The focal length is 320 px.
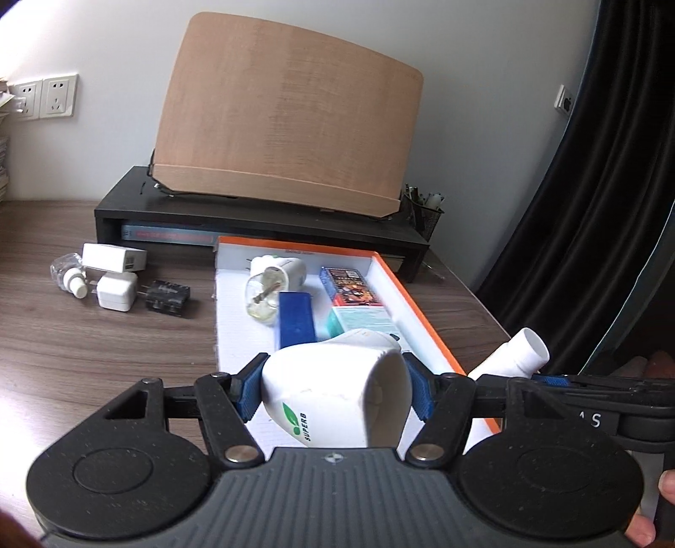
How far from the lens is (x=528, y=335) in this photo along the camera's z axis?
172 millimetres

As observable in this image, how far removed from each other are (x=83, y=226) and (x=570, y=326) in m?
1.08

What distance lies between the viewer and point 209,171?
37.6cm

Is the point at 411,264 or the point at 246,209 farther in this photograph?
the point at 411,264

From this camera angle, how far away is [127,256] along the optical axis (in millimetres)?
286

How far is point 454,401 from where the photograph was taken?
82 millimetres

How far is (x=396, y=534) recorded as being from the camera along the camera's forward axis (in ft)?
0.13

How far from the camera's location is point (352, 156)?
450 millimetres

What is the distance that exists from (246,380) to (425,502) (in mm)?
79

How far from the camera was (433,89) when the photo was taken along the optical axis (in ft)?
1.74

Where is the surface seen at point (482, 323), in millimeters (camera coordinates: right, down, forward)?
(246, 60, 482)

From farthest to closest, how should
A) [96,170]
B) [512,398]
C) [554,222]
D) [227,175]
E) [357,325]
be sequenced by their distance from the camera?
[554,222]
[96,170]
[227,175]
[357,325]
[512,398]

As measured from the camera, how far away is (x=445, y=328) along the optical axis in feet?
1.45

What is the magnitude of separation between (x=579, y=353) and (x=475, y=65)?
728 mm

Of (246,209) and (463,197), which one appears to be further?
(463,197)

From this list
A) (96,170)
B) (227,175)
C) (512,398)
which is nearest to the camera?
(512,398)

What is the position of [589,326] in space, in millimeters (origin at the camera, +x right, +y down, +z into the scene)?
(618, 93, 578)

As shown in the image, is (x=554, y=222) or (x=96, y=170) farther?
(x=554, y=222)

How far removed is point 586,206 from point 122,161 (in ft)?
3.37

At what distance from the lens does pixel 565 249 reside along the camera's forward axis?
0.65 meters

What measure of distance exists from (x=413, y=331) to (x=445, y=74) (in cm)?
53.3

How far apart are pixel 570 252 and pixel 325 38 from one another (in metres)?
0.71

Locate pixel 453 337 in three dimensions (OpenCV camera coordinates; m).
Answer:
(0.171, 0.071, 0.429)
